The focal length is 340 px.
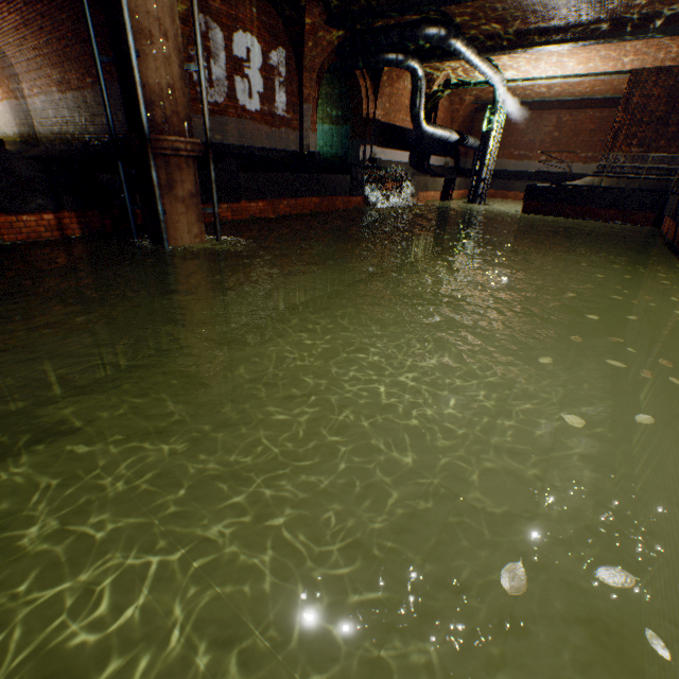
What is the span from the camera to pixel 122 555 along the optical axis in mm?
5227

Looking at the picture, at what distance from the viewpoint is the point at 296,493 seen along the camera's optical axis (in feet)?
21.4

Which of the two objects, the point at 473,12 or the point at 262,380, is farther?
the point at 473,12

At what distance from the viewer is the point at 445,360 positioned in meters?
11.4

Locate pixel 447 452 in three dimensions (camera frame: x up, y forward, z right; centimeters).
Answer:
(-248, 745, 236)

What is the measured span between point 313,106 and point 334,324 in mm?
8310

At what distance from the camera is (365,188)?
13.4 metres

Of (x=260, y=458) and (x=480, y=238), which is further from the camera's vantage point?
(x=480, y=238)

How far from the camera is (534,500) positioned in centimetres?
611

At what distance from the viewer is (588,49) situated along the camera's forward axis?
512 inches

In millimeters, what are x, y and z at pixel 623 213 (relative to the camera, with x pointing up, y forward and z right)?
(5124, 13836, 11566)

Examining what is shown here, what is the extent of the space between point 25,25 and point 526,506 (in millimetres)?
19876

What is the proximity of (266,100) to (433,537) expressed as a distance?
1324 cm

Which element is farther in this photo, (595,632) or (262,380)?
(262,380)

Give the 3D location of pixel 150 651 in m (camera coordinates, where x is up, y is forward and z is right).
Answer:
(-3.95, 4.29, -2.39)

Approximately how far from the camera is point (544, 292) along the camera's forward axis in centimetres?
1612

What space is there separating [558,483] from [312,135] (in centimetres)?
1372

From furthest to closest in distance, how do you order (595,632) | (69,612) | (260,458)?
(260,458) > (69,612) > (595,632)

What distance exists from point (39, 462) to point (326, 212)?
10.1m

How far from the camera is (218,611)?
4598 millimetres

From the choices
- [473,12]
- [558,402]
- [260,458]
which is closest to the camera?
[260,458]

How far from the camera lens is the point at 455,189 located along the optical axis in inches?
831

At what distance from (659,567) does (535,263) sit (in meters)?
14.9
